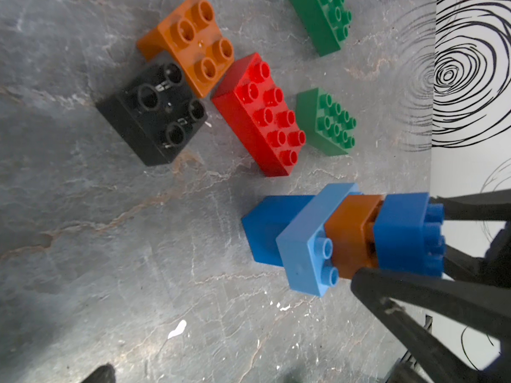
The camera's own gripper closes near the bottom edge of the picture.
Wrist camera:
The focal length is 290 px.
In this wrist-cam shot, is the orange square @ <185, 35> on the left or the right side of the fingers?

left

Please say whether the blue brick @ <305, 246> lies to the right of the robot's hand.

yep

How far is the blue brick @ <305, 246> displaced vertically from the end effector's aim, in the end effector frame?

up: 1.4 cm

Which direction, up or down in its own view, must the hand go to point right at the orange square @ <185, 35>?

up

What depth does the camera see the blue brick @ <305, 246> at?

13.7 cm

